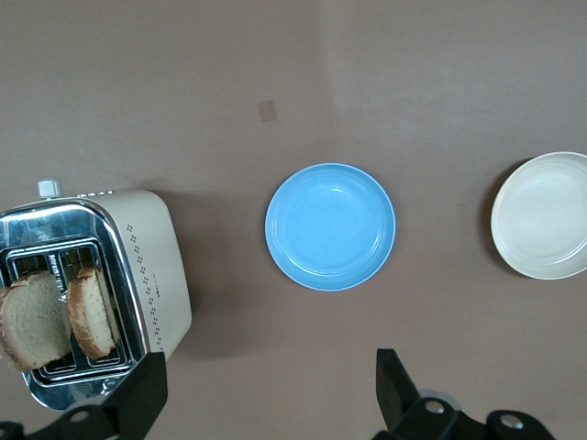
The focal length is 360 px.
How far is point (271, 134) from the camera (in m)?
0.545
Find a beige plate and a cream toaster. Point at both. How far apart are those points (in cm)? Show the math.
Beige plate: pixel (546, 214), depth ≈ 54.3 cm
Cream toaster: pixel (151, 266), depth ≈ 44.9 cm
Gap in the image plane ≈ 57.3 cm
Depth gap = 54.3 - 44.9 = 9.4 cm
Distance = √(gap in the image plane² + depth gap²) = √(57.3² + 9.4²) = 58.1 cm
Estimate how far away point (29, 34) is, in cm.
52.5
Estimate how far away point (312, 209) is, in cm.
55.4
